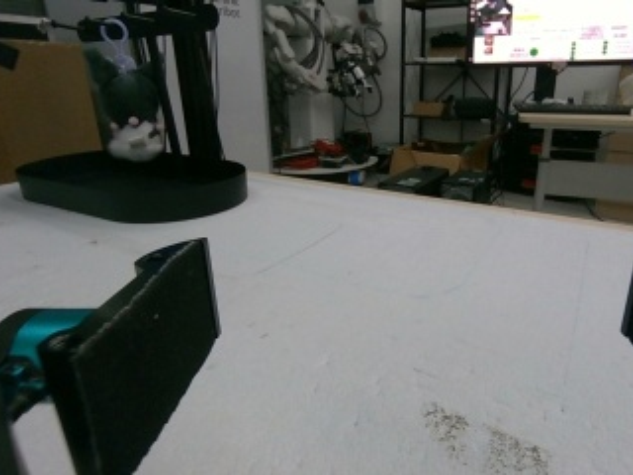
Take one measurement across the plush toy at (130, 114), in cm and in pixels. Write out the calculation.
True span ≈ 11.5 cm
Edge pixels: (119, 61), (141, 162)
Apparent span = √((141 − 119)² + (162 − 61)²) = 103 px
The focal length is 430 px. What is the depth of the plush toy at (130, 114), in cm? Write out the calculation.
Depth = focal length × true span ÷ apparent span = 430 × 11.5 ÷ 103 = 48.0 cm
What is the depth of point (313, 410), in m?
0.18
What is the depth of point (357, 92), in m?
2.90
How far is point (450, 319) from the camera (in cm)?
25.0
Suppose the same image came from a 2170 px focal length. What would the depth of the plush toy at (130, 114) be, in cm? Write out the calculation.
Depth = focal length × true span ÷ apparent span = 2170 × 11.5 ÷ 103 = 242.3 cm
